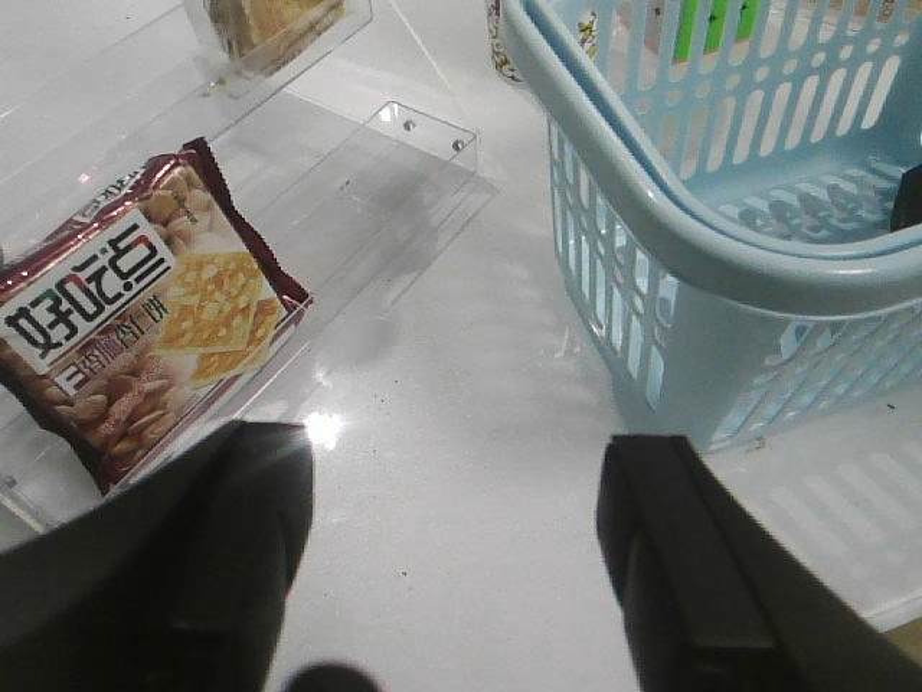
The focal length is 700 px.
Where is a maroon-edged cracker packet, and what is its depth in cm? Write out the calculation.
Position in the image: (154, 299)
Edge pixels: (23, 404), (250, 224)
Apparent size = √((250 - 23)² + (404 - 224)²) = 290 px
Real size ≈ 13.7 cm
Distance = focal length · real size / apparent size = 700 · 13.7 / 290 = 33.1 cm
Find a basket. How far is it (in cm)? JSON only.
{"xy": [735, 137], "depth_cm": 44.7}
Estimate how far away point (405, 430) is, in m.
0.391
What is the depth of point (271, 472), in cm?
10.1
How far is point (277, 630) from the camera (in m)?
0.100
